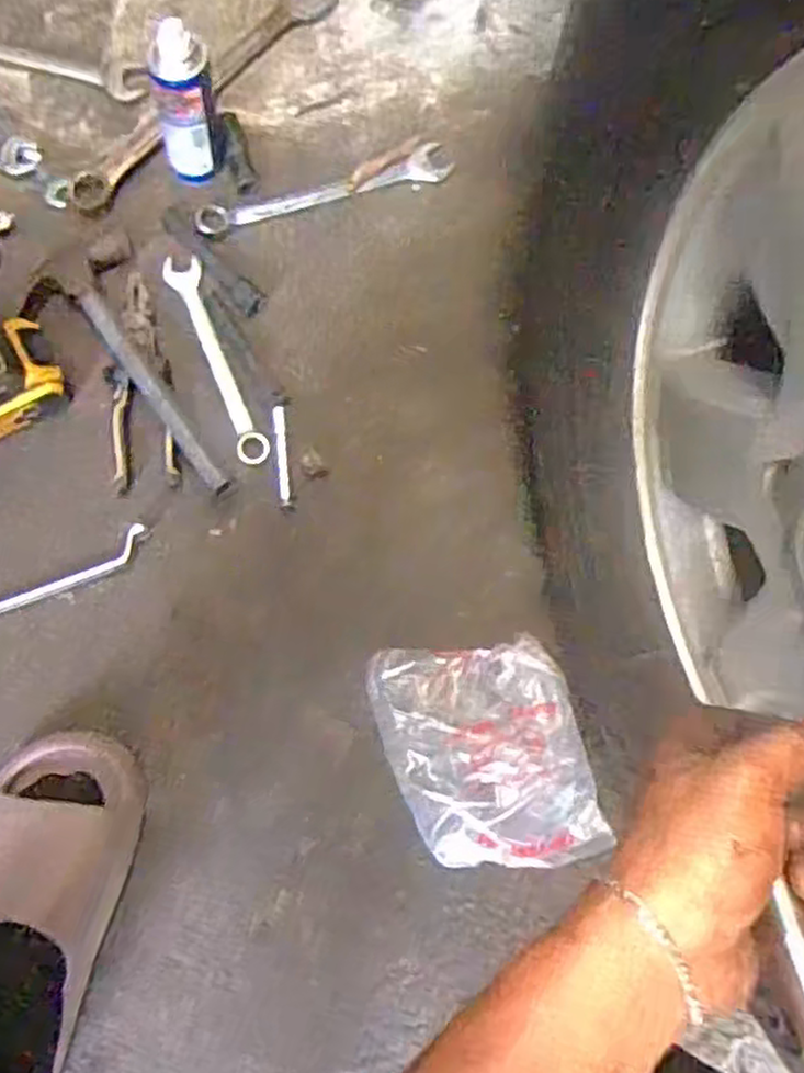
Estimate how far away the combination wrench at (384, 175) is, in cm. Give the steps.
Edge pixels: (193, 220), (447, 159)
Actual size across the line of sight ~ 25.1 cm
Apparent size = sqrt((447 - 193)**2 + (220 - 159)**2) = 261 px
Focal length ~ 860 px
Distance = focal length * actual size / apparent size = 860 * 25.1 / 261 = 82.7 cm
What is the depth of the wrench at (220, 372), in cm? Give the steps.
Edge pixels: (175, 256), (257, 465)
Actual size across the line of sight ~ 20.2 cm
Apparent size = sqrt((257 - 175)**2 + (465 - 256)**2) = 225 px
Distance = focal length * actual size / apparent size = 860 * 20.2 / 225 = 77.2 cm
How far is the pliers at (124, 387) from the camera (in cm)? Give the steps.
Edge pixels: (143, 277), (167, 487)
Actual size across the line of sight ~ 18.7 cm
Apparent size = sqrt((167 - 143)**2 + (487 - 277)**2) = 211 px
Distance = focal length * actual size / apparent size = 860 * 18.7 / 211 = 76.2 cm
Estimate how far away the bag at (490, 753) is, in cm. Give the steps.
Edge pixels: (453, 649), (523, 869)
Actual size across the line of sight ~ 18.3 cm
Apparent size = sqrt((523 - 453)**2 + (869 - 649)**2) = 231 px
Distance = focal length * actual size / apparent size = 860 * 18.3 / 231 = 68.1 cm
